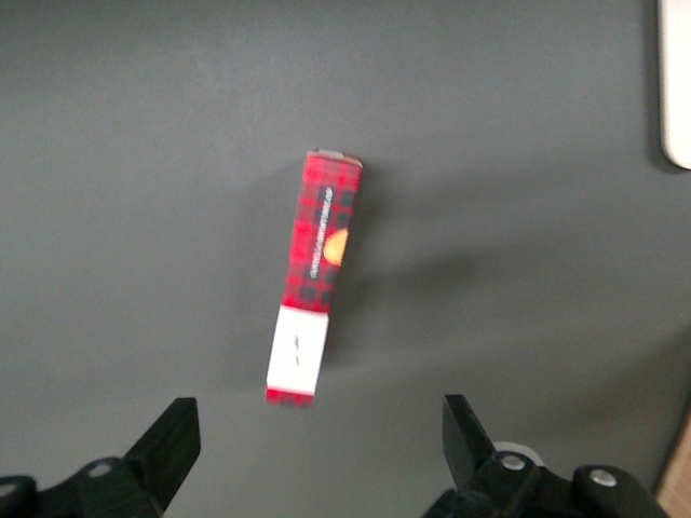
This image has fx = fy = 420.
Distance of the surface at [673, 43] from the lens, in centimetres?
37.2 centimetres

How far into the scene is the surface at [398, 403], counting from the camera, in centimetres?
47.0 centimetres

Distance to the surface at [267, 471] exceeds distance to the surface at [367, 145] by how much, in centimetres?
9.8 centimetres

For this image, determine the depth of the surface at [126, 151]. (in centimetres)
38.8 centimetres

Range to the surface at [242, 328], in centimetres?
44.0 centimetres

Estimate how far from the lens the surface at [428, 295] is. (in centimetres)
43.6 centimetres

